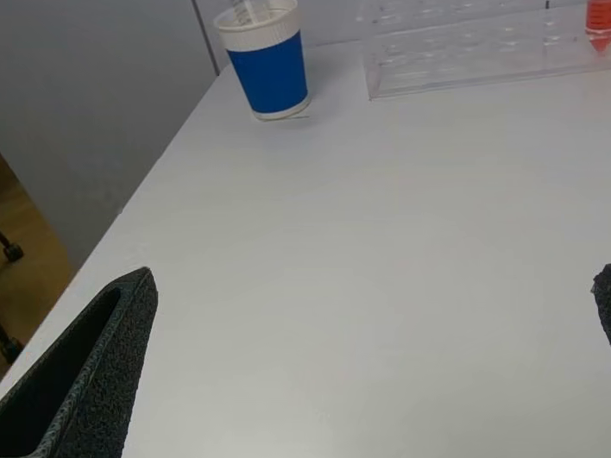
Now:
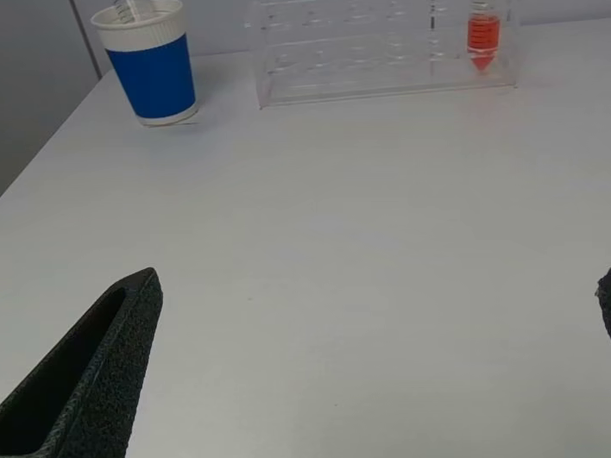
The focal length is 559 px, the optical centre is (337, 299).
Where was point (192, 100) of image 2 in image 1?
[304, 94]
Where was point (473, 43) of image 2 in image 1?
[592, 24]
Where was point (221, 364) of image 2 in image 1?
[334, 352]
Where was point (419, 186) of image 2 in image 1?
[530, 179]
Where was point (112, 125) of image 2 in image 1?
[231, 121]
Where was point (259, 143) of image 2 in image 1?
[368, 136]
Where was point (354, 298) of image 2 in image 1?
[461, 293]
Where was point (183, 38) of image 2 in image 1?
[297, 35]
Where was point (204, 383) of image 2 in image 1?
[319, 369]
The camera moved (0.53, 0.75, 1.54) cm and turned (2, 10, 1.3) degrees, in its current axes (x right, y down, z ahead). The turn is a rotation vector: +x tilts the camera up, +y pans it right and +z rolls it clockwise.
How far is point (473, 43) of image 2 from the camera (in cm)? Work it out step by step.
Same point in image 1: (592, 24)
Lens distortion: small
Without the rotation = (592, 24) rotated by (-2, -10, -1.3) degrees = (473, 59)
Disparity in y = 59 − 43 = 16 px
Pixels from centre = 59 − 299 = -240 px
Depth = (focal length × move down − pixels from centre × move ahead) ÷ disparity = (559 × 0.75 − (-240) × 1.54) ÷ 16 = (419.25 − (-369.6)) ÷ 16 = 788.85 ÷ 16 = 49.3 cm
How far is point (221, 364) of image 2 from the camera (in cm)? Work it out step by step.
Same point in image 1: (334, 352)
Lens distortion: small
Without the rotation = (334, 352) rotated by (-2, -10, -1.3) degrees = (237, 374)
Disparity in x = 237 − 221 = 16 px
Pixels from centre = 237 − 337 = -100 px
Depth = (focal length × move right − pixels from centre × move ahead) ÷ disparity = (559 × 0.53 − (-100) × 1.54) ÷ 16 = (296.27 − (-154)) ÷ 16 = 450.27 ÷ 16 = 28.1 cm
